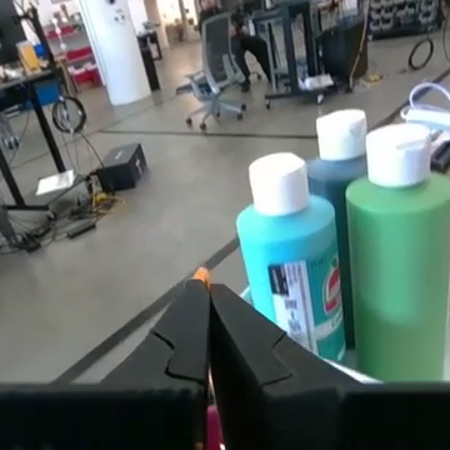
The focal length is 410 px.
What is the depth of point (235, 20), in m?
4.30
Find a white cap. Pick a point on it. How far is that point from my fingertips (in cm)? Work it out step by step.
Where the fingertips would meet: at (206, 299), depth ≈ 11.0 cm
White cap: at (278, 170), depth ≈ 19.0 cm
Ahead = object depth - fingertip depth = 19.0 - 11.0 = 8.0 cm
Right of the fingertips ≈ 4.1 cm
Down from the fingertips ≈ -4.6 cm
Distance = √(ahead² + right² + down²) = √(8.0² + 4.1² + (-4.6)²) = 10.1 cm
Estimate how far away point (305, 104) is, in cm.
381.1
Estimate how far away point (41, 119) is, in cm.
309.0
